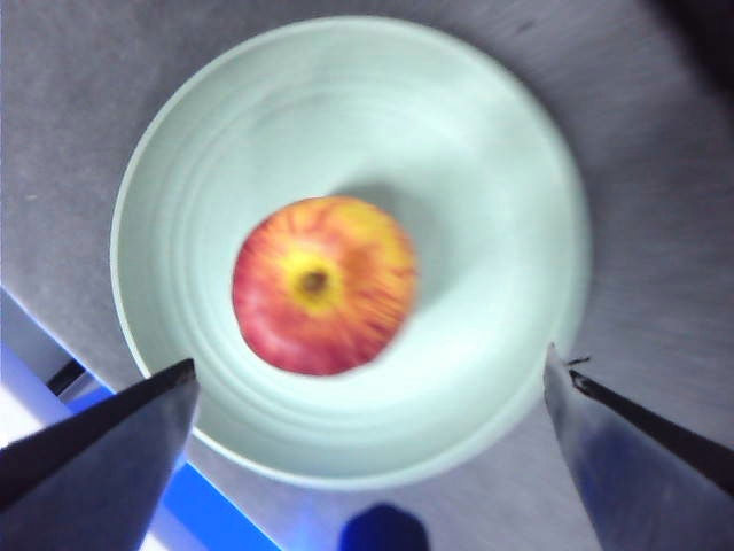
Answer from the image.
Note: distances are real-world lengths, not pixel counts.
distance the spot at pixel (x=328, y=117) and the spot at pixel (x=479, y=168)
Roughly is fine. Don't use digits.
seventy-one millimetres
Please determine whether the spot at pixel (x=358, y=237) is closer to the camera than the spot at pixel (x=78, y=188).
yes
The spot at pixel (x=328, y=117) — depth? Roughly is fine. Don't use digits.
two hundred thirty-one millimetres
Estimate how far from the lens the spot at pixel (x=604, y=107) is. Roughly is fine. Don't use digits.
two hundred thirty millimetres
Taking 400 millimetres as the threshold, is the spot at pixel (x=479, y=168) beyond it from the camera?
no
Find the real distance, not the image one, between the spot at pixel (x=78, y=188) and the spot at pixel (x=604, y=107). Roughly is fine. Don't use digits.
two hundred forty-two millimetres
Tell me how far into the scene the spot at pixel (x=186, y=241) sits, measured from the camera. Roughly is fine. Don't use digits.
two hundred thirty-three millimetres
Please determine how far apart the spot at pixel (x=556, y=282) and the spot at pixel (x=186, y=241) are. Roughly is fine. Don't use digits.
one hundred sixty-four millimetres
